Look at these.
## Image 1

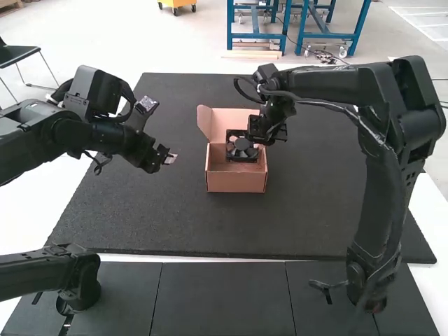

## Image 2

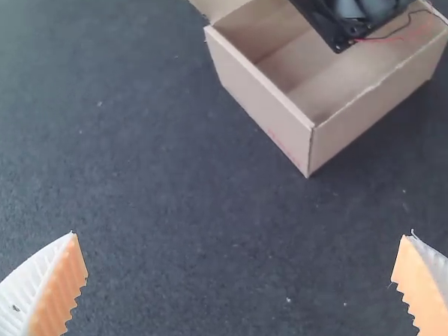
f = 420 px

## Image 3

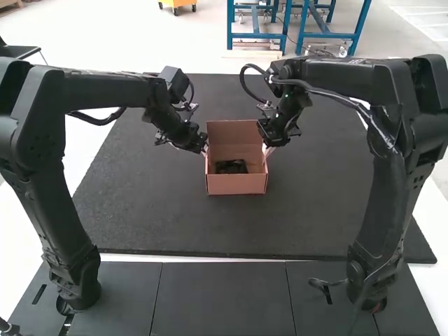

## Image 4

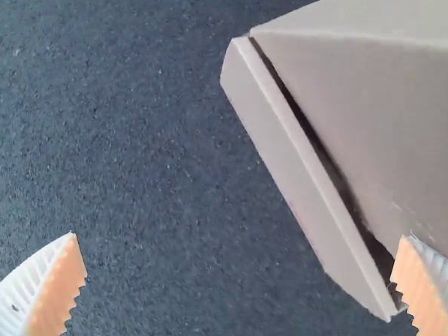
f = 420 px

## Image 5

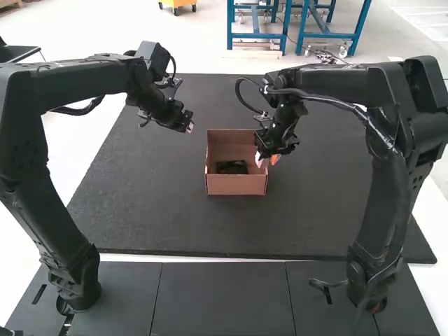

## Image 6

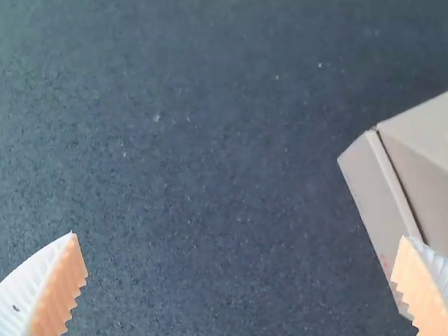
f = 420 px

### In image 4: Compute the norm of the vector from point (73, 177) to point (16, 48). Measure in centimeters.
9.4 cm.

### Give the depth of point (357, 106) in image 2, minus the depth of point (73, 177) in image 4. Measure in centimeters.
6.5 cm.

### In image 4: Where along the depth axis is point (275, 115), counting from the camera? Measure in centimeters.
15.2 cm.

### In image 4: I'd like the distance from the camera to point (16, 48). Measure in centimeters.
22.0 cm.

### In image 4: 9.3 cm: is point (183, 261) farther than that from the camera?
Yep.

